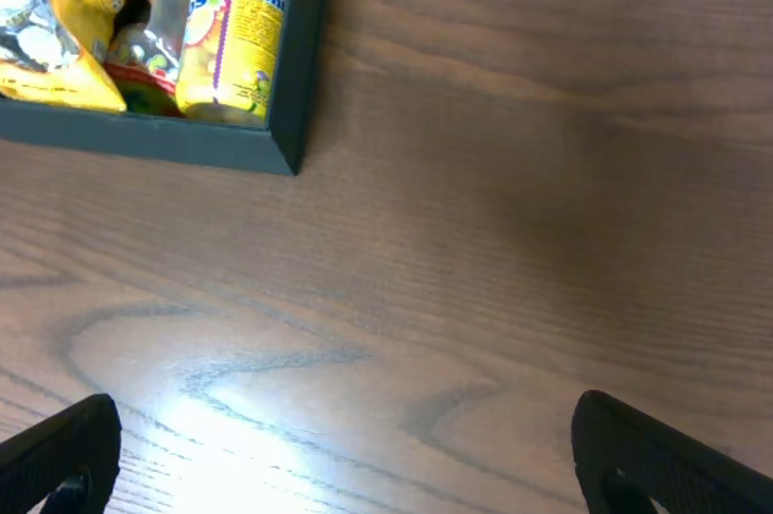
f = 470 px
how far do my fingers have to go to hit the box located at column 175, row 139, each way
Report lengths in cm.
9.2 to the left; 2.4 up; 18.9 forward

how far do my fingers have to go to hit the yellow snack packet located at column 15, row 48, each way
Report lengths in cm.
16.9 to the left; 7.0 up; 19.1 forward

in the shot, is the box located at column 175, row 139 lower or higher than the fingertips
higher

